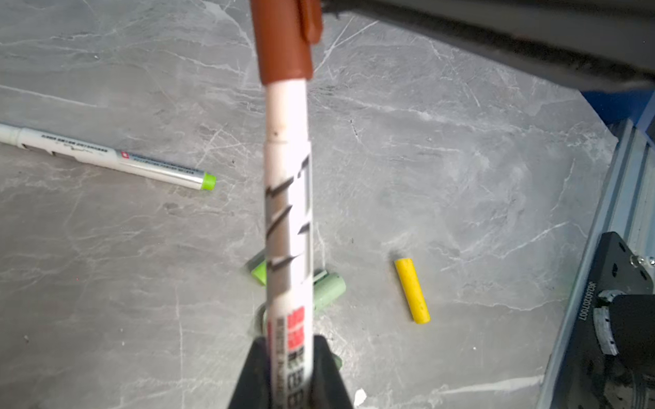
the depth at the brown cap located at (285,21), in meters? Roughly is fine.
0.06 m or so.
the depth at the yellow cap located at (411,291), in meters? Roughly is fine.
0.26 m or so.
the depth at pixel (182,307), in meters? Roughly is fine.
0.19 m or so.
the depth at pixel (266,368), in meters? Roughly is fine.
0.08 m or so.
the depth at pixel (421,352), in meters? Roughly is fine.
0.26 m or so.
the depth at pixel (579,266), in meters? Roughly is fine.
0.38 m or so.
